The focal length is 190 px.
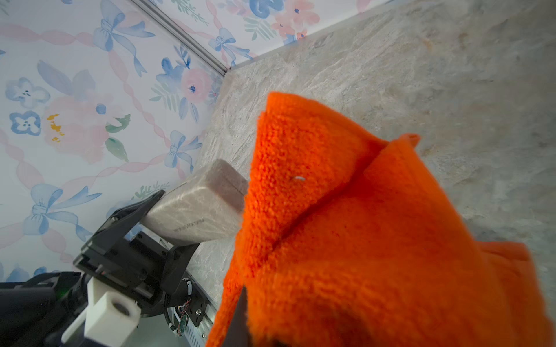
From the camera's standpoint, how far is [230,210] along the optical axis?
161mm

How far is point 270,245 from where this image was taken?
0.228 ft

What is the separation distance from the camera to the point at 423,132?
0.308 metres

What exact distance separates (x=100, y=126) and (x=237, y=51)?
530mm

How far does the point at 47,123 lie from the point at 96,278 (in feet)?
1.964

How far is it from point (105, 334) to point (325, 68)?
0.557 metres

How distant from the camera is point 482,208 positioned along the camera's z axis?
0.244 m

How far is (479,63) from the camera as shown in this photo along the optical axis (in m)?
0.287

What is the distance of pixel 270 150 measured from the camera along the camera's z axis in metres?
0.072

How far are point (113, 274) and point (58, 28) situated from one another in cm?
71.9

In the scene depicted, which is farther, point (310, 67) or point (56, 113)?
point (56, 113)

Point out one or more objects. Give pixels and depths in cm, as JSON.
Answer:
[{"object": "bunched orange cloth", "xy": [376, 239], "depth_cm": 6.3}]

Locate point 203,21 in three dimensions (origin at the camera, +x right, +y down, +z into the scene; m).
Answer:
(-0.211, -0.485, 0.663)

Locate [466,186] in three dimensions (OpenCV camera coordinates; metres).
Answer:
(0.268, 0.016, 0.259)

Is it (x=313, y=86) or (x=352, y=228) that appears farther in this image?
(x=313, y=86)

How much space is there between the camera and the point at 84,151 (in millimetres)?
611

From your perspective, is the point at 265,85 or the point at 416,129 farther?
the point at 265,85

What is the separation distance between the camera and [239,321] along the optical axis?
6.3 centimetres
